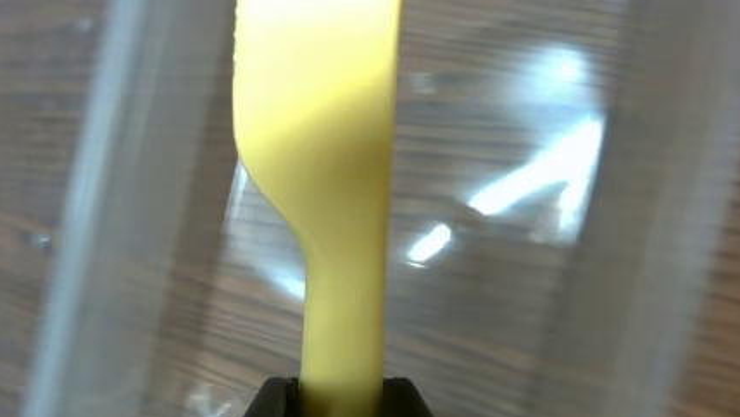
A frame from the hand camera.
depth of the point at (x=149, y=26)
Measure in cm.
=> Seen from the camera, the point at (x=149, y=26) lies at a depth of 28.6 centimetres.
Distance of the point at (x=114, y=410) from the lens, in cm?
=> The depth of the point at (x=114, y=410) is 28.9 centimetres.
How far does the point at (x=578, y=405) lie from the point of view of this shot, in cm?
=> Seen from the camera, the point at (x=578, y=405) lies at a depth of 25.3 centimetres.
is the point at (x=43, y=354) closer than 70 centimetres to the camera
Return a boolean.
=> true
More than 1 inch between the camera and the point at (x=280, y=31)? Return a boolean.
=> true
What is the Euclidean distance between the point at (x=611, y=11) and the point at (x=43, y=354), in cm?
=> Taking depth into account, the point at (x=611, y=11) and the point at (x=43, y=354) are 33.4 centimetres apart.
